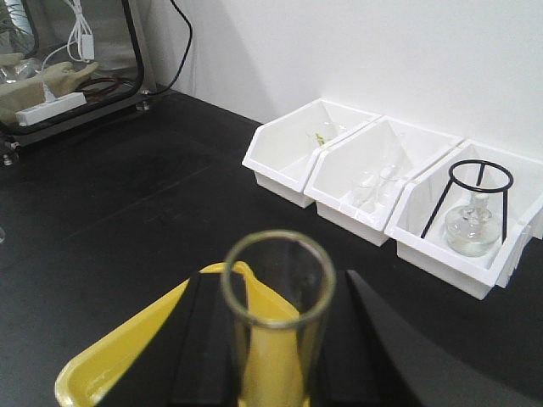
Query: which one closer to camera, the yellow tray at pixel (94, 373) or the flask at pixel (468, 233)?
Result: the yellow tray
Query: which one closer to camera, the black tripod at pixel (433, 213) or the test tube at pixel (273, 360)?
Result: the test tube
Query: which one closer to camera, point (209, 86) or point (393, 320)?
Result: point (393, 320)
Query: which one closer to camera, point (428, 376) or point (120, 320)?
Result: point (428, 376)
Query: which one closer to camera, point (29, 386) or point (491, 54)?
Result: point (29, 386)
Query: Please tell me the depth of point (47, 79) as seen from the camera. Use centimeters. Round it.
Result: around 111cm
